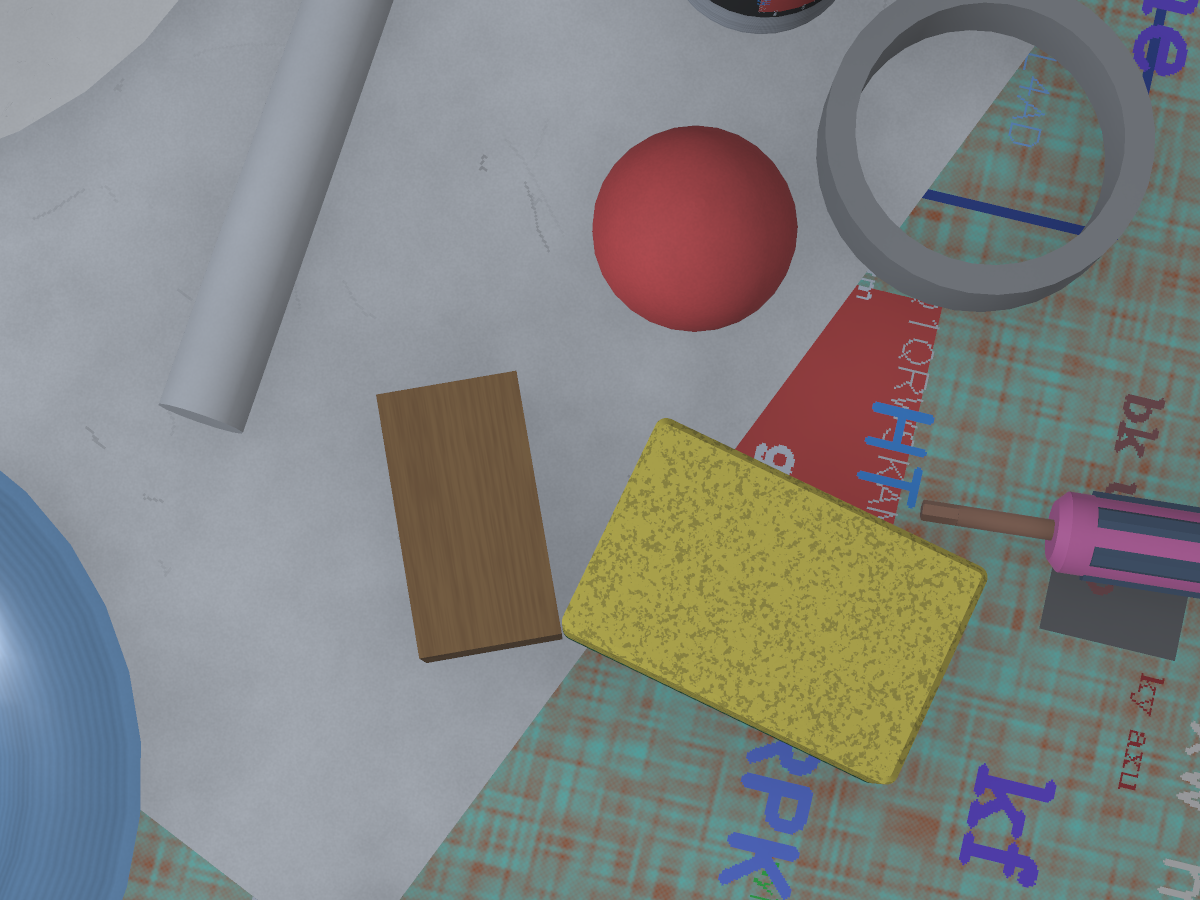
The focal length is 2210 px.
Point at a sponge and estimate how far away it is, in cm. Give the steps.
Location: (774, 603)
Edge pixels: (608, 524), (940, 682)
Size in the image = sqrt((940 - 608)**2 + (682 - 524)**2) = 368 px
Actual size ~ 9.8 cm
Depth = focal length * actual size / size in the image = 2210 * 9.8 / 368 = 58.9 cm
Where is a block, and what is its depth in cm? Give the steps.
Location: (468, 517)
Edge pixels: (445, 383), (491, 651)
Size in the image = sqrt((491 - 445)**2 + (651 - 383)**2) = 272 px
Actual size ~ 7.4 cm
Depth = focal length * actual size / size in the image = 2210 * 7.4 / 272 = 60.1 cm
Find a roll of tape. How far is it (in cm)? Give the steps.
Location: (1101, 85)
Edge pixels: (816, 156), (1153, 156)
Size in the image = 1153 - 816 = 337 px
Actual size ~ 9.4 cm
Depth = focal length * actual size / size in the image = 2210 * 9.4 / 337 = 61.6 cm
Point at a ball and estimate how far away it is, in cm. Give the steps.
Location: (694, 228)
Edge pixels: (622, 301), (767, 156)
Size in the image = sqrt((767 - 622)**2 + (301 - 156)**2) = 205 px
Actual size ~ 5.5 cm
Depth = focal length * actual size / size in the image = 2210 * 5.5 / 205 = 59.3 cm
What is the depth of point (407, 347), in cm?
63.5
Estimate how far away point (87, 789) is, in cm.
60.3
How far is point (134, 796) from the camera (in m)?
0.601
